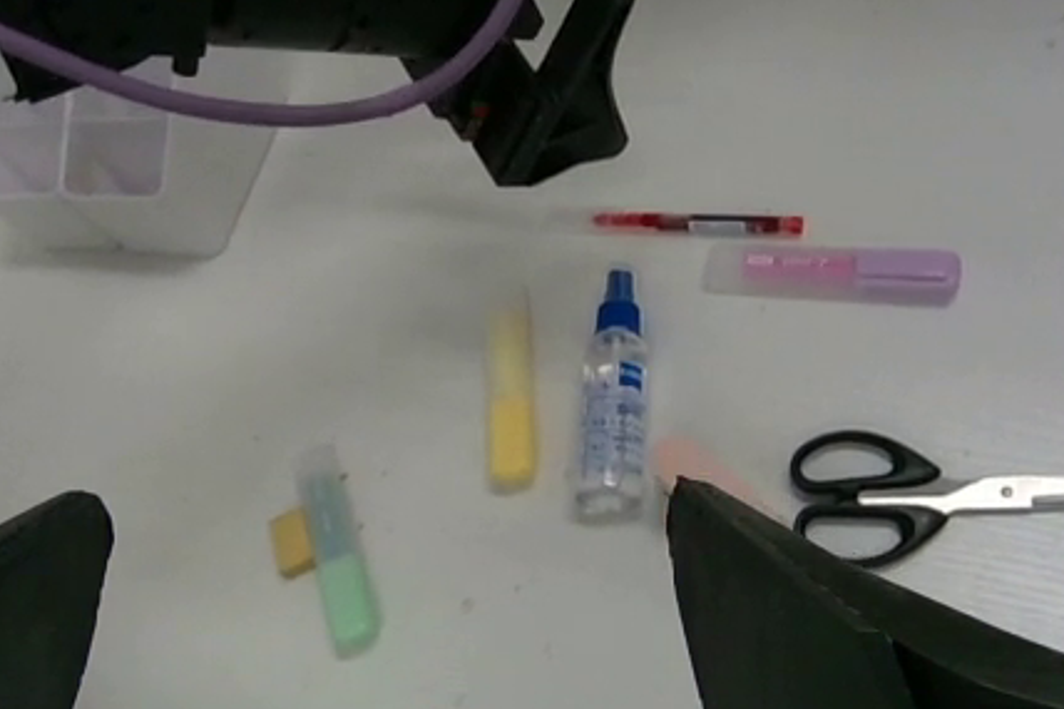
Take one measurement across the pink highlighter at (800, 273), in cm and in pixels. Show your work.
True size ≈ 11.8 cm
Edges: (707, 271), (960, 278)
Size in pixels = √((960 - 707)² + (278 - 271)²) = 253 px
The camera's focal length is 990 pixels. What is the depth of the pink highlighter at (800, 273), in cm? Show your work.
Distance from the camera = focal length · true size / size in pixels = 990 · 11.8 / 253 = 46.2 cm
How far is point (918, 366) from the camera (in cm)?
45.4
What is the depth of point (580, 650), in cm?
45.7
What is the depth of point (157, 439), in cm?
62.0
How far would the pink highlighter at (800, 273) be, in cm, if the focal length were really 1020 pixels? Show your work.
Distance from the camera = focal length · true size / size in pixels = 1020 · 11.8 / 253 = 47.6 cm
